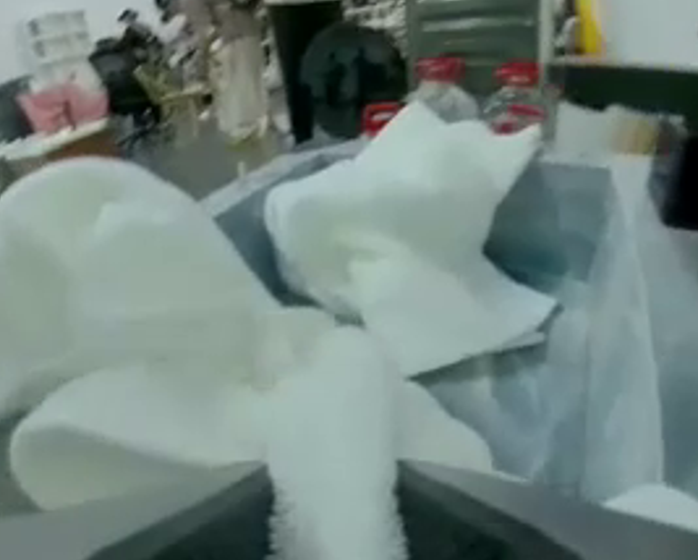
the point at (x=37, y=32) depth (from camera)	369 centimetres
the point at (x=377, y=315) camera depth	34 centimetres
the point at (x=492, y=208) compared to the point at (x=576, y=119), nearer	The point at (x=492, y=208)
